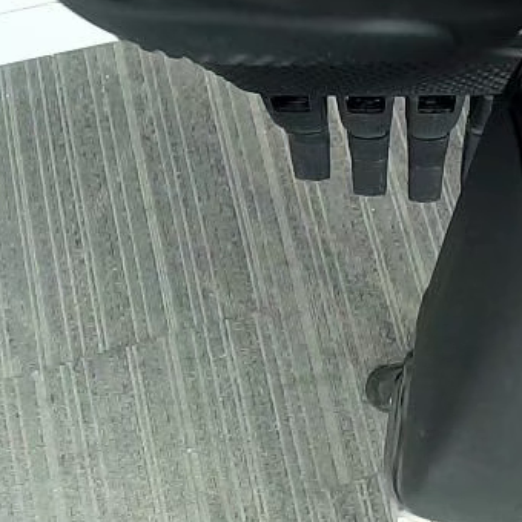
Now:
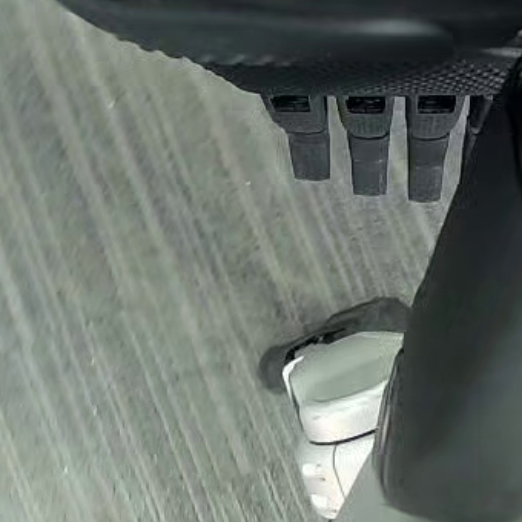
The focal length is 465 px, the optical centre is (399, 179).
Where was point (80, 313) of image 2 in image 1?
[219, 309]
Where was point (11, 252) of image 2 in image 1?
[170, 247]
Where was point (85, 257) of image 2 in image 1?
[229, 259]
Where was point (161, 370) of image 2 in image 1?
[281, 372]
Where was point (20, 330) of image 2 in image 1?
[168, 317]
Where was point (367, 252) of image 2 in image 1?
hidden
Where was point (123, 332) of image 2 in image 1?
[252, 331]
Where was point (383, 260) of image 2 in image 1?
hidden
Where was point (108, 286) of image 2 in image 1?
[244, 288]
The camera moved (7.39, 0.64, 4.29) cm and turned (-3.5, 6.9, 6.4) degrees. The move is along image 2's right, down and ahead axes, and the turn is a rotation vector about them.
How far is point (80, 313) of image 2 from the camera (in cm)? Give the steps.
In image 1: (219, 309)
Lens distortion: small
Without the rotation = (219, 309) rotated by (3.5, -6.9, -6.4) degrees = (170, 308)
Shift in x = 170 − 80 = 90 px
Pixels from centre = 170 − 399 = -229 px
Depth = (focal length × move right − pixels from centre × move ahead) / shift = (465 × 7.39 − (-229) × 4.29) / 90 = (3436.35 − (-982.41)) / 90 = 4418.76 / 90 = 49.1 cm
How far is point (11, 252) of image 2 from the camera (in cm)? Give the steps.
In image 1: (170, 247)
Lens distortion: small
Without the rotation = (170, 247) rotated by (3.5, -6.9, -6.4) degrees = (107, 252)
Shift in x = 107 − 11 = 96 px
Pixels from centre = 107 − 399 = -292 px
Depth = (focal length × move right − pixels from centre × move ahead) / shift = (465 × 7.39 − (-292) × 4.29) / 96 = (3436.35 − (-1252.68)) / 96 = 4689.03 / 96 = 48.8 cm
